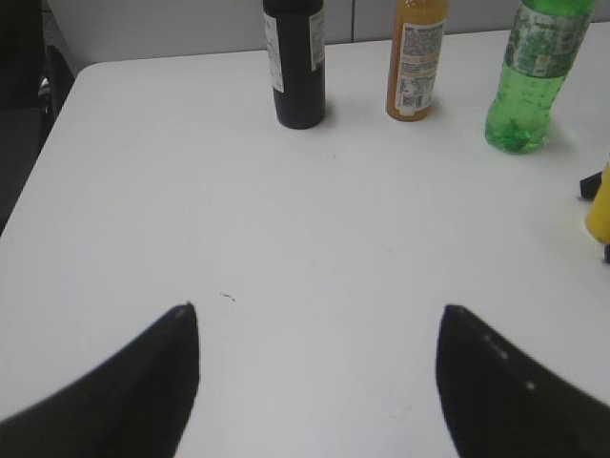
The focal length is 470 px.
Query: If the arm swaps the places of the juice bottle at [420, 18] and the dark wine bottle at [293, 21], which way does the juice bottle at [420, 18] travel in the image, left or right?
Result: left
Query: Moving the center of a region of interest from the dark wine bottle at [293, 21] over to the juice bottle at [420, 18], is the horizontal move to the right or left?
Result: right
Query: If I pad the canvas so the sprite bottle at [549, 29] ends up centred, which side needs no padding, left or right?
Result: left
